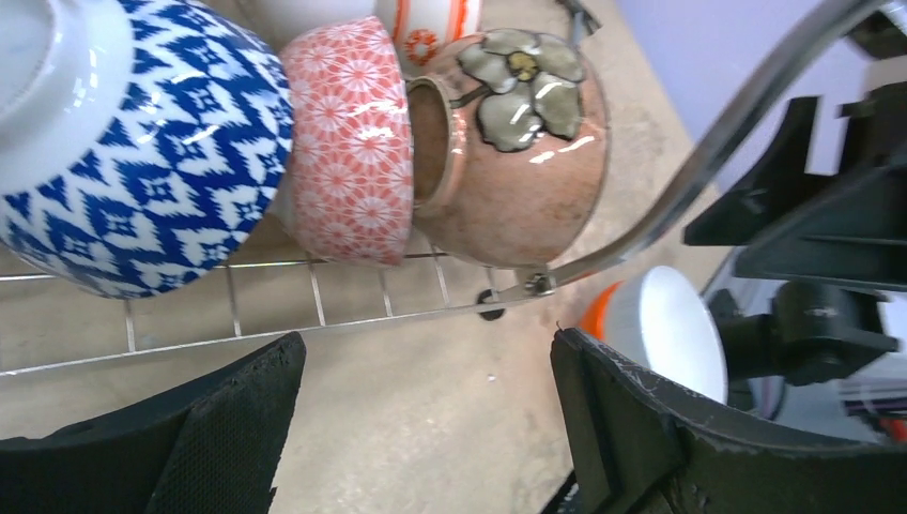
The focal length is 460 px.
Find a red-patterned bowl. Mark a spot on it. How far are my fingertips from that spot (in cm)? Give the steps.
Where the fingertips would meet: pixel (436, 339), depth ≈ 14.8 cm
Red-patterned bowl: pixel (348, 139), depth ≈ 16.4 cm
Ahead = object depth - fingertip depth = 16.4 - 14.8 = 1.6 cm
Right of the fingertips ≈ -3.2 cm
Down from the fingertips ≈ -6.8 cm
Straight-line distance = sqrt(ahead^2 + right^2 + down^2) = sqrt(1.6^2 + (-3.2)^2 + (-6.8)^2) = 7.7 cm
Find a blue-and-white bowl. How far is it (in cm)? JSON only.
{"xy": [139, 150], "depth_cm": 12.8}
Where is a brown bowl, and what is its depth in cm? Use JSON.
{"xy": [513, 182], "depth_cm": 19.9}
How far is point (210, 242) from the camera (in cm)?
14.9
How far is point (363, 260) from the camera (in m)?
0.199
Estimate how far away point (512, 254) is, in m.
0.226
